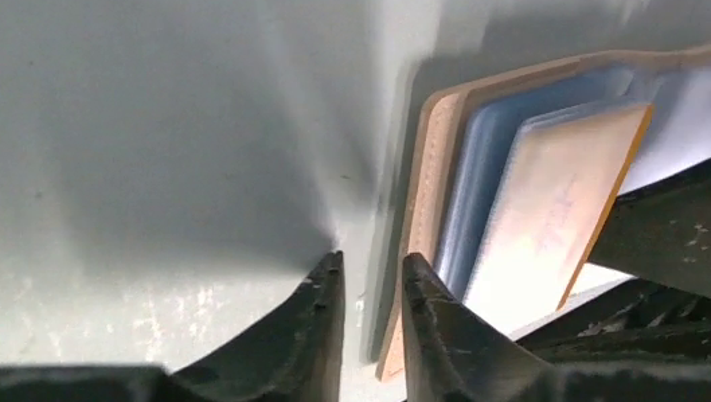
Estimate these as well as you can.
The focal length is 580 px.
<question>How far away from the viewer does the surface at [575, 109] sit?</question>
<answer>14.8 cm</answer>
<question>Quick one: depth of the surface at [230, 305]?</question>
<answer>13.9 cm</answer>
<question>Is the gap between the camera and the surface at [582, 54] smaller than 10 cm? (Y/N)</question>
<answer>N</answer>
